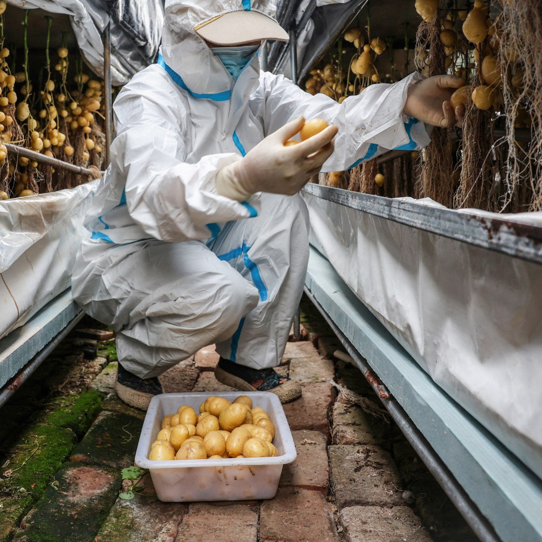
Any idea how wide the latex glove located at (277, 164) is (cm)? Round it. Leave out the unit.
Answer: 11
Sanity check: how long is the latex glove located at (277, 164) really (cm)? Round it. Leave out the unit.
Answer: 24
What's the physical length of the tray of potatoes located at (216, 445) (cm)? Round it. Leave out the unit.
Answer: 31
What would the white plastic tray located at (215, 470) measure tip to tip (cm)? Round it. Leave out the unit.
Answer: 30
